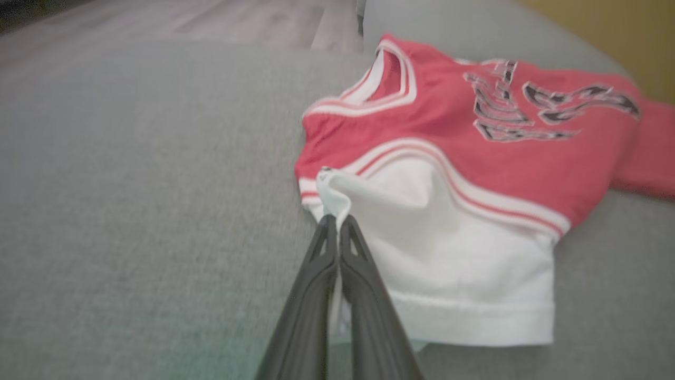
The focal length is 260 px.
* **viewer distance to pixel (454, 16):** 56.2 cm
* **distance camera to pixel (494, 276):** 11.7 cm
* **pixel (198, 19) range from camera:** 143.0 cm
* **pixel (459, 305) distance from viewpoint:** 11.0 cm
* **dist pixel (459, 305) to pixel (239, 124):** 17.5 cm
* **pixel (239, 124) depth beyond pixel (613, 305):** 6.0 cm
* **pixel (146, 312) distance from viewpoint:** 10.2 cm
